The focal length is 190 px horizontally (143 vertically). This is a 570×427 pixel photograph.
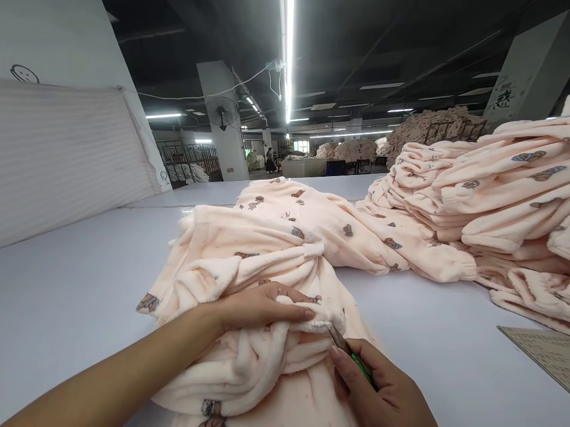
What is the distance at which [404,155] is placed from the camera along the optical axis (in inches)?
31.08

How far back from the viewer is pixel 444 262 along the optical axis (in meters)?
0.494

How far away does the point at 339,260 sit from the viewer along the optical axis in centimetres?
46.0

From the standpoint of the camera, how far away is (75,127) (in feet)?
3.375

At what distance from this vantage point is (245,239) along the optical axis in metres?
0.301

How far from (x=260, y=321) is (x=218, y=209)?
202 millimetres

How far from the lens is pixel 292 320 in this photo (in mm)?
203

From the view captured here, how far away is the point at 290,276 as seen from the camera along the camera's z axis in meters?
0.283

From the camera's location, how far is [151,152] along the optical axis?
1.713m

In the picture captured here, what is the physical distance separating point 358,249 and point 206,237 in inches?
14.30

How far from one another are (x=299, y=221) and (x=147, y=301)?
1.069 ft

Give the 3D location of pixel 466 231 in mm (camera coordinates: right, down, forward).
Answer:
(418, 54, 473)

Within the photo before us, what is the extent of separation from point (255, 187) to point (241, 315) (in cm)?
42.1

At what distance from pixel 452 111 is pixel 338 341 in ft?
17.139

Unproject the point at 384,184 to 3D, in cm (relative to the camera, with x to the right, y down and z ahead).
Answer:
(48.3, -19.3, 96.0)

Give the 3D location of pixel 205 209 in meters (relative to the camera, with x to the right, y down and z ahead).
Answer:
(-0.124, -0.008, 0.277)

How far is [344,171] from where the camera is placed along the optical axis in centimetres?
699.2
